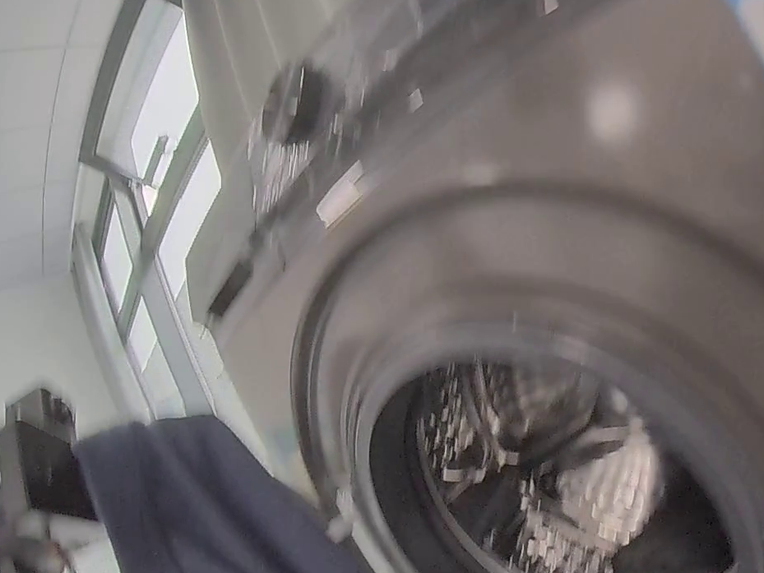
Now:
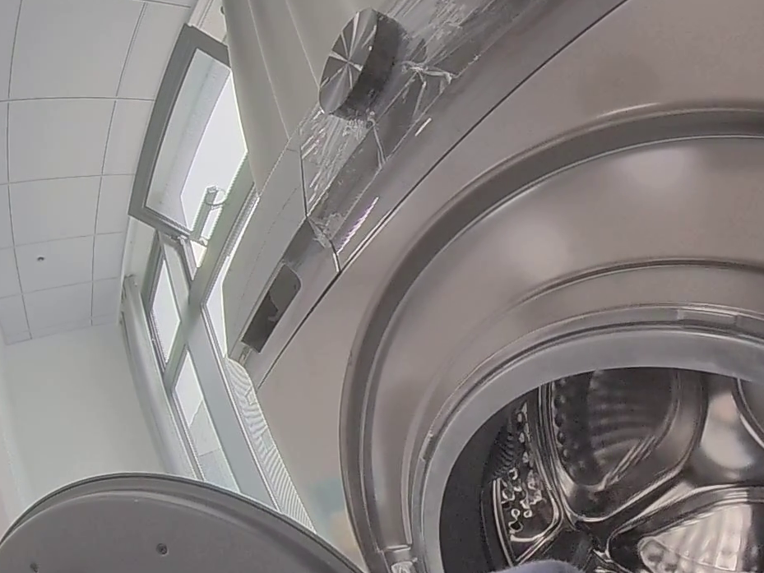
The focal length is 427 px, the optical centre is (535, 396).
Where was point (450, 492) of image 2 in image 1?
[376, 441]
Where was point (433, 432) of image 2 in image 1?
[364, 396]
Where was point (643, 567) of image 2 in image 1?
[563, 497]
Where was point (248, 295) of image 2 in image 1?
[211, 275]
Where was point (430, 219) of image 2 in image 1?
[353, 238]
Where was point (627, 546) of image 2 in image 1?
[549, 479]
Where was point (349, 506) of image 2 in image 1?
[301, 449]
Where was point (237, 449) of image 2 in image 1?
[192, 389]
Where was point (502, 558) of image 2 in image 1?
[427, 491]
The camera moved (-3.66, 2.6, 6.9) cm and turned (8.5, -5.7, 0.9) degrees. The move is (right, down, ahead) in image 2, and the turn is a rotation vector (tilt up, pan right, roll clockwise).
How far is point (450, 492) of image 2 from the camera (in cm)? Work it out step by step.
Same point in image 1: (376, 441)
Lens distortion: small
Corrected for the turn = (376, 441) rotated by (-8.5, 5.7, -0.9) degrees = (420, 506)
Disparity in x = 420 - 450 = -30 px
Pixels from centre = 420 - 535 = -115 px
Depth = (focal length · move right - pixels from centre · move ahead) / disparity = (427 · (-3.66) - (-115) · 6.9) / (-30) = (-1562.82 - (-793.5)) / (-30) = -769.32 / (-30) = 25.6 cm
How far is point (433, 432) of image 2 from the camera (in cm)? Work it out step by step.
Same point in image 1: (364, 396)
Lens distortion: small
Corrected for the turn = (364, 396) rotated by (-8.5, 5.7, -0.9) degrees = (411, 461)
Disparity in y = 461 - 432 = 29 px
Pixels from centre = 461 - 396 = 65 px
Depth = (focal length · move down - pixels from centre · move ahead) / disparity = (427 · 2.6 - 65 · 6.9) / 29 = (1110.2 - 448.5) / 29 = 661.7 / 29 = 22.8 cm
